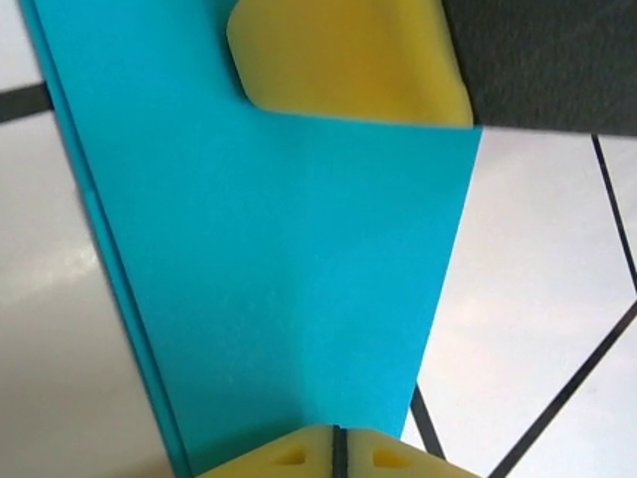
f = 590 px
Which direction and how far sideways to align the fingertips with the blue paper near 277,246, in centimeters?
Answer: Should be 1cm left.
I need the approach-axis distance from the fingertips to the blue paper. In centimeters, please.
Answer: 2cm ahead.
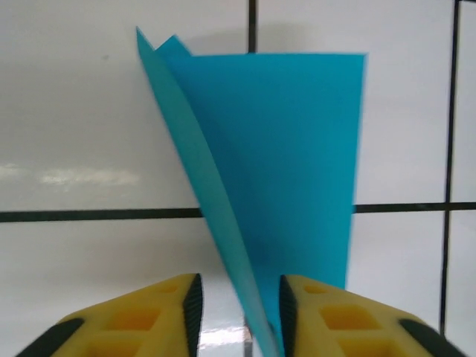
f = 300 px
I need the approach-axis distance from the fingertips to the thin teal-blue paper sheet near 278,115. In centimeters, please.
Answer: 5cm ahead.
